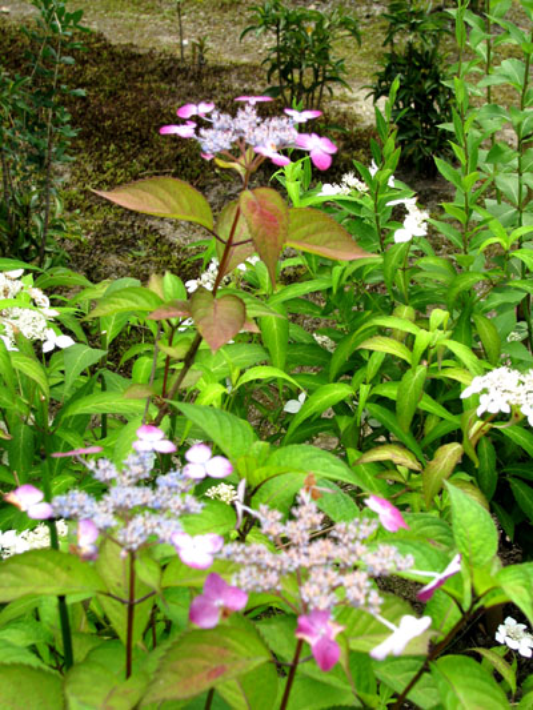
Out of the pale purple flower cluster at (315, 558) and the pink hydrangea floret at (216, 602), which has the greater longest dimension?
The pale purple flower cluster.

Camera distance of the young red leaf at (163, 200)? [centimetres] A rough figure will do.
65cm.

